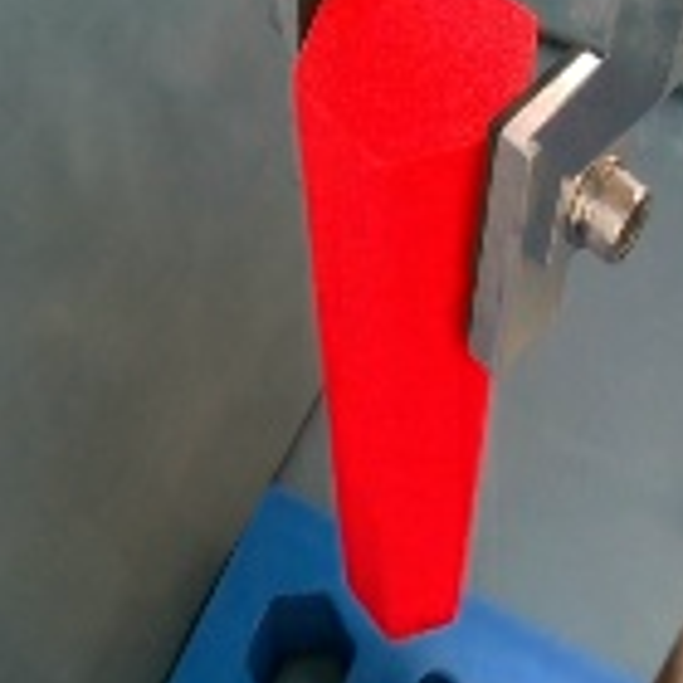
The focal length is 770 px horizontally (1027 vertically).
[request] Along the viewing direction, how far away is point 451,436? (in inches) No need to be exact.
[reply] 7
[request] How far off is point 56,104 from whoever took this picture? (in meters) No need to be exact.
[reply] 0.34
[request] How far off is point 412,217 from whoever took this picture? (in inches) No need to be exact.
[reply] 5
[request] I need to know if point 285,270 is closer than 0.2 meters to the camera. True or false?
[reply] False.
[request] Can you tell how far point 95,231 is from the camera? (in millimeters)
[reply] 343
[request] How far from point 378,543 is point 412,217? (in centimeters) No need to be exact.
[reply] 9
